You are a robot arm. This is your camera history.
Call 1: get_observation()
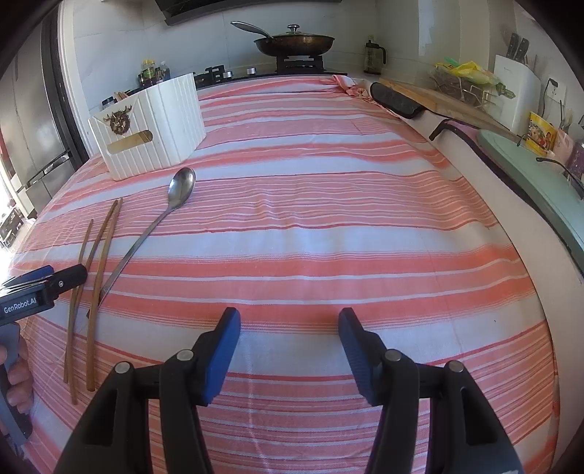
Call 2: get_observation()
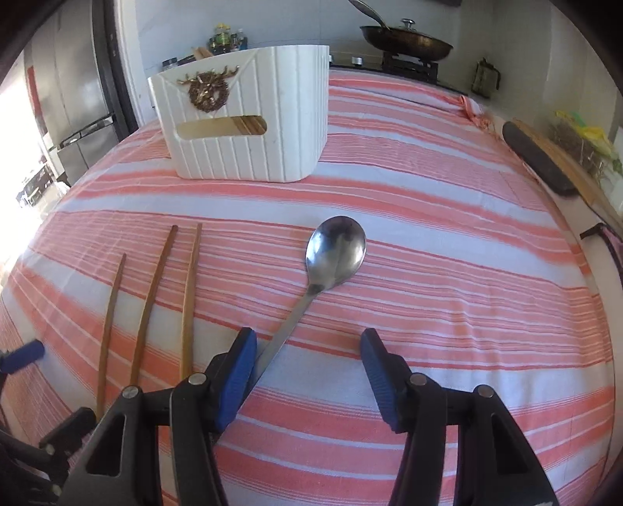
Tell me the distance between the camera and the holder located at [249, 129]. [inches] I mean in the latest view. About 7 inches
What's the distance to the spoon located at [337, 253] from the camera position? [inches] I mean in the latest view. About 5 inches
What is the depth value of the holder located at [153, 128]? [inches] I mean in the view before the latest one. About 9 inches
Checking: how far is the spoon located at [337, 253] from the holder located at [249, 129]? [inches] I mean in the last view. About 5 inches
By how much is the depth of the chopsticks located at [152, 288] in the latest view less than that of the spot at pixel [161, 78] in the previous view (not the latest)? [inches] 25 inches
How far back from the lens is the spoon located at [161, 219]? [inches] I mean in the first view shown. About 8 inches
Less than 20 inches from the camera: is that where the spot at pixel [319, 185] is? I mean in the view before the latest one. Yes
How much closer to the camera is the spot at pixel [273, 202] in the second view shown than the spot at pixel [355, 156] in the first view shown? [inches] 2 inches
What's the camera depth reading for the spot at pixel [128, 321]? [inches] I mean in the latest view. About 5 inches
